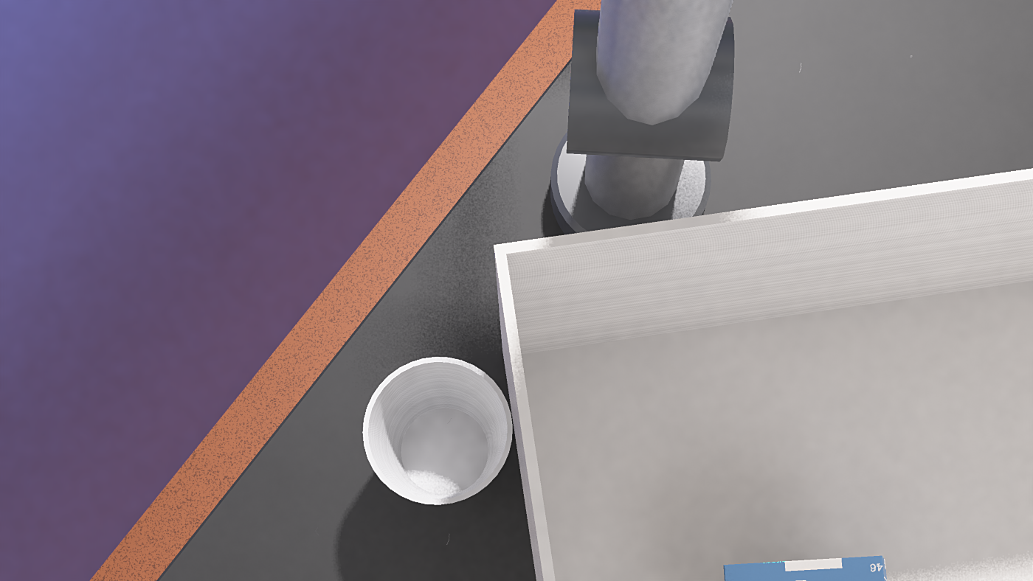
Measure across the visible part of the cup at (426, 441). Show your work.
Actual size: about 8.6 cm
Endpoints: (384, 483), (490, 378)
Size in pixels = sqrt((490 - 384)^2 + (483 - 378)^2) = 149 px
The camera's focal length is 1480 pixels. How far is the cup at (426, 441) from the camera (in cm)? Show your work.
Depth = focal length * actual size / size in pixels = 1480 * 8.6 / 149 = 85.4 cm
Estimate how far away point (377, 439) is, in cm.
86.8
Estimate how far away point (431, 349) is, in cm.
94.1
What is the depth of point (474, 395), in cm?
89.0
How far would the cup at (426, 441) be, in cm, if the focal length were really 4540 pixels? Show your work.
Depth = focal length * actual size / size in pixels = 4540 * 8.6 / 149 = 262.0 cm
